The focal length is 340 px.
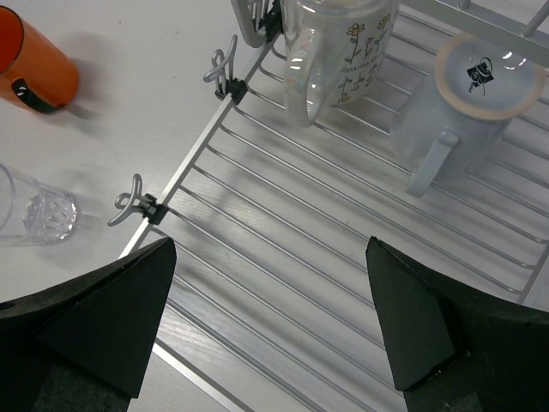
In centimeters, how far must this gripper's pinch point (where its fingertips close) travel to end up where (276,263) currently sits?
20.0

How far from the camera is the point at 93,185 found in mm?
390

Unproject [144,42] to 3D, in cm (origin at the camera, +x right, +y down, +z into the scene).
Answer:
(-17.1, -20.2, 41.7)

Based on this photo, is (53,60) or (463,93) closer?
(463,93)

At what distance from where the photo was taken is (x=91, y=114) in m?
0.408

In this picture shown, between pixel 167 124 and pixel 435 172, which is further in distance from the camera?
pixel 167 124

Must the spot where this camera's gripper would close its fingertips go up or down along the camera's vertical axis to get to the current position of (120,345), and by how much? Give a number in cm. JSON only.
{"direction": "down", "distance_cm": 2.4}

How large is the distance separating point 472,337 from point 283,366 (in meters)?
0.294

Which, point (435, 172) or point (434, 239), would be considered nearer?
point (435, 172)

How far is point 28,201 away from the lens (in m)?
0.318

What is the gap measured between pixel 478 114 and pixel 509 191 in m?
0.166

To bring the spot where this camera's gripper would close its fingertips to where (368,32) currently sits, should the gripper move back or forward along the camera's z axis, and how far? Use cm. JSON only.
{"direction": "forward", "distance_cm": 7.7}

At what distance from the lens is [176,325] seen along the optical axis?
347 millimetres

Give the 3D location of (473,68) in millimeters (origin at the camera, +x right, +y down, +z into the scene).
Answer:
(126, -89, 219)

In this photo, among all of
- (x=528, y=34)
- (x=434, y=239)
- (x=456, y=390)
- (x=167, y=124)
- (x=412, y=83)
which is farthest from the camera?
(x=167, y=124)

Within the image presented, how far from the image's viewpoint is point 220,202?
0.366m

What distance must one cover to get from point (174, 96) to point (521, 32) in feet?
1.136

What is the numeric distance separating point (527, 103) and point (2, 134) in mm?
548

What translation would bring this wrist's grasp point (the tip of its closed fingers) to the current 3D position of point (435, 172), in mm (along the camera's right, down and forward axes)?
(118, -42, 97)

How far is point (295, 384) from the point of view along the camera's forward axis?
1.059ft

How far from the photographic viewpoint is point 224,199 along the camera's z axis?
366mm

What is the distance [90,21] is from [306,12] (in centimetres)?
36.2

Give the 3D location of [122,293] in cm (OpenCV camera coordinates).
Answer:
(-4.8, 2.7, 10.2)

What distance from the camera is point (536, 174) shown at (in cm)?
32.7

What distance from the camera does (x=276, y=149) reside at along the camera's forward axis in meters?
0.368

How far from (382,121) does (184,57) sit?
0.246 metres

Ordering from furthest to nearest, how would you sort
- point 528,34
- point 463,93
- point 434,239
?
1. point 434,239
2. point 463,93
3. point 528,34
